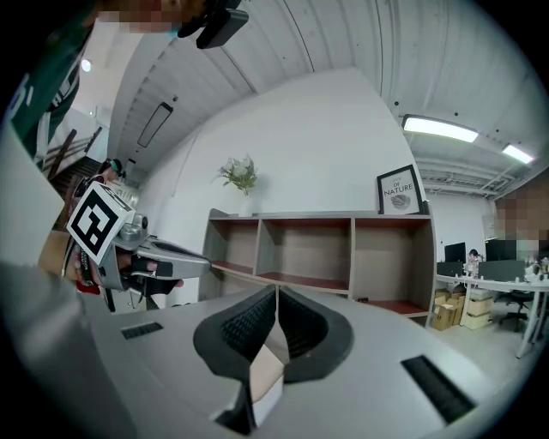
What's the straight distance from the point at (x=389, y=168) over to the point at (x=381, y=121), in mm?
348
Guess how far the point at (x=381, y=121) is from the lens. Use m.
0.509
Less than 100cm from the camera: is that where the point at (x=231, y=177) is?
Yes.
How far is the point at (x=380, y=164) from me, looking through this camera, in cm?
47.4
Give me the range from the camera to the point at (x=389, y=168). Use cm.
45.3
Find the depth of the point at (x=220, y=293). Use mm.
649
